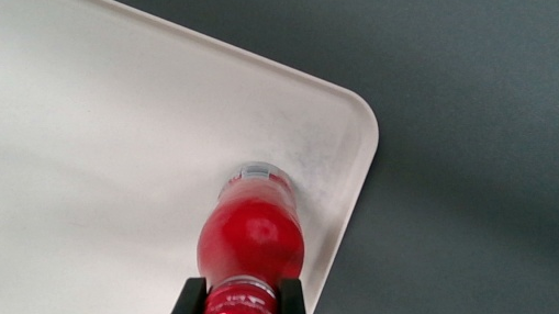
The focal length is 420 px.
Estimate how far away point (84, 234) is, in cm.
30.8
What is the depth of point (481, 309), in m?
0.318
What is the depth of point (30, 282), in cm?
30.7
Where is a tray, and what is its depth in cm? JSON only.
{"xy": [81, 126], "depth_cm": 30.8}
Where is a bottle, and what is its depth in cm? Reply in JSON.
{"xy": [250, 242], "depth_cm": 16.2}
